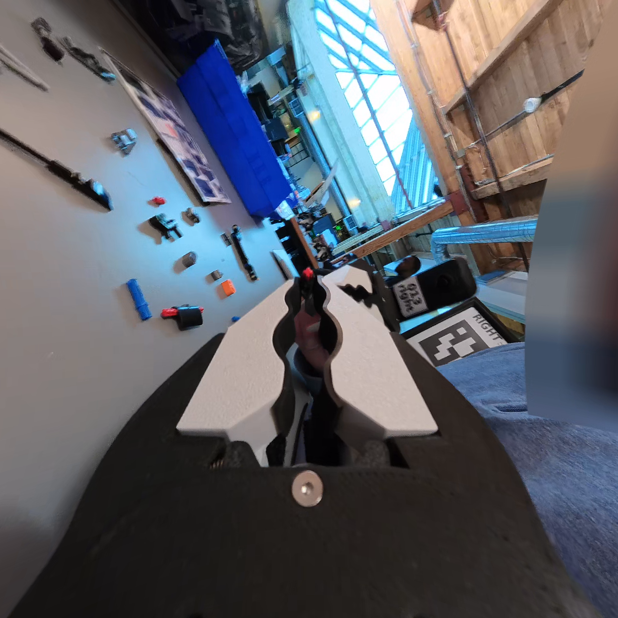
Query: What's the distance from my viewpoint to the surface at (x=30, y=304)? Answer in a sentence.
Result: I'd say 3.9 inches.
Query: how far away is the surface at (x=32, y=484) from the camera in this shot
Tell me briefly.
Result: Roughly 3.0 inches.
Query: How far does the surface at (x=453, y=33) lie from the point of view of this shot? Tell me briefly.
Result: Approximately 128.1 inches.
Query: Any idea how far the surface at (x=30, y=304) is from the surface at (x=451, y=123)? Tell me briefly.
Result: About 199.3 inches apart.
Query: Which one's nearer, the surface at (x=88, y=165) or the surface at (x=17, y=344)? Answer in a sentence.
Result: The surface at (x=17, y=344) is nearer the lens.
